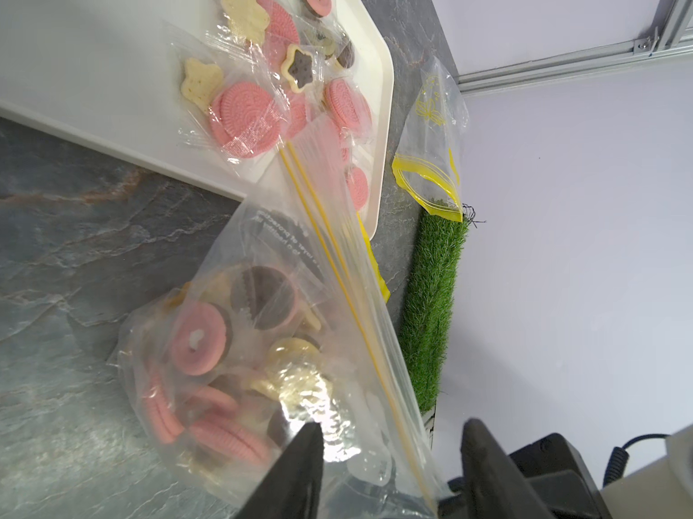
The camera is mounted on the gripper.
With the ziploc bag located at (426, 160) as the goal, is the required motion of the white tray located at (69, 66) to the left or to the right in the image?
Right.
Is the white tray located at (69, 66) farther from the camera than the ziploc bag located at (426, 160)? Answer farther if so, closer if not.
Closer.
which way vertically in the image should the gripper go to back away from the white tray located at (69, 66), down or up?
Down.
